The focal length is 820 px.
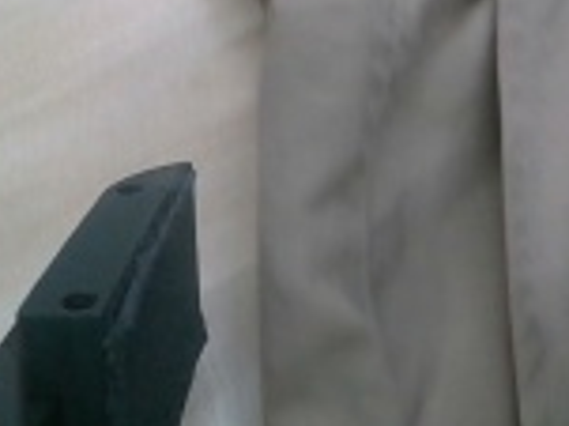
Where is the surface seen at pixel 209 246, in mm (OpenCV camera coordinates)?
(-12, 5, 136)

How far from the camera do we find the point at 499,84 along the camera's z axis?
0.398 feet

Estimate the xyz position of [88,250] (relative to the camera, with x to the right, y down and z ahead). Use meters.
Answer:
(-0.019, 0.004, 0.082)

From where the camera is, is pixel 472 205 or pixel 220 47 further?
pixel 220 47

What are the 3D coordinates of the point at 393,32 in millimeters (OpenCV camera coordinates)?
(16, -27, 121)

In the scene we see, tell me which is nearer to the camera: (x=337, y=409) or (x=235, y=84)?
(x=337, y=409)

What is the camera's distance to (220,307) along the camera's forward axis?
13.2 centimetres

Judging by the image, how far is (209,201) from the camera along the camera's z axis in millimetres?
139

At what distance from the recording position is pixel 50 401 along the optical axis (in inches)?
2.82

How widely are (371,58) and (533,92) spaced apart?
2.6 cm

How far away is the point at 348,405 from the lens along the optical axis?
0.095 meters

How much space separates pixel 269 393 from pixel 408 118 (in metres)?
0.046

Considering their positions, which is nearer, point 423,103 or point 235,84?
point 423,103

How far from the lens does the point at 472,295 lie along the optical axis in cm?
10.7

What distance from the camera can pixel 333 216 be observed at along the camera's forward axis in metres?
0.103

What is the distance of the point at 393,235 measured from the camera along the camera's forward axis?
10.9 centimetres

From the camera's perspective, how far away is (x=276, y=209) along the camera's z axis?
0.103 m

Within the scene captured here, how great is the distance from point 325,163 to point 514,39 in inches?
1.66

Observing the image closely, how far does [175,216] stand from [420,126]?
4.4cm

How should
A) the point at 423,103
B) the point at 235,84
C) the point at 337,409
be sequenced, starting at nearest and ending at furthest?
the point at 337,409 < the point at 423,103 < the point at 235,84

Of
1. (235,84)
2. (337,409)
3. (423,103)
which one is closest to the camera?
(337,409)

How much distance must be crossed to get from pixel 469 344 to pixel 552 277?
14 mm
